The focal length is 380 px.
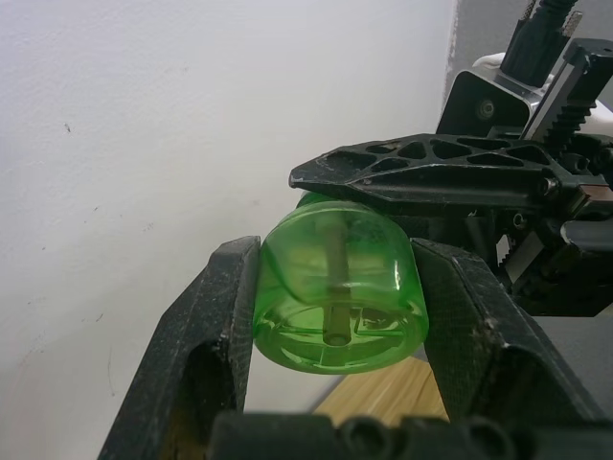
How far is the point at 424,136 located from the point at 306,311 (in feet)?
0.22

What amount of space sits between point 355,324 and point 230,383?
0.04 metres

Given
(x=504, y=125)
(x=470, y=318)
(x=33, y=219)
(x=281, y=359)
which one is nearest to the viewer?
(x=470, y=318)

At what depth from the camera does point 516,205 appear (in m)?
0.10

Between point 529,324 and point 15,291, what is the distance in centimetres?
32.2

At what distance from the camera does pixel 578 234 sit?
0.10 meters

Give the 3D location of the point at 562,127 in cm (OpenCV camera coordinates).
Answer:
(8.2, -3.2, 11.8)

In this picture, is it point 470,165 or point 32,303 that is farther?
point 32,303

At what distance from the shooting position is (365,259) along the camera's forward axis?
0.301 ft

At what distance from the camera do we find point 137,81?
1.018 ft

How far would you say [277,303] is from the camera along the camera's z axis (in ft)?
0.29

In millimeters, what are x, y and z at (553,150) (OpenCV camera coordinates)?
(81, -25, 122)

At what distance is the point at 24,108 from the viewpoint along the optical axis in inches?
9.73

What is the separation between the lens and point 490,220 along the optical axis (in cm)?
12.1

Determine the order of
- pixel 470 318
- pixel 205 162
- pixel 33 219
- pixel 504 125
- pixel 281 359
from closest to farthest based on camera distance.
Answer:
pixel 470 318 → pixel 281 359 → pixel 504 125 → pixel 33 219 → pixel 205 162

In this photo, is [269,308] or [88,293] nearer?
[269,308]

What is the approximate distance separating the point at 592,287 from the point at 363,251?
0.249ft

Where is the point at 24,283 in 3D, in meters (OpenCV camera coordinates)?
(-0.206, 0.041, 0.272)

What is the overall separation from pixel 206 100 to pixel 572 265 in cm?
35.0

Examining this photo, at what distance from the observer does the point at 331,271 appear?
0.09 m

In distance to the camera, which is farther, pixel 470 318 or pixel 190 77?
pixel 190 77

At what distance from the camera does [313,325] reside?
0.301 feet

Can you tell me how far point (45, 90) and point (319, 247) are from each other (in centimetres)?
26.1
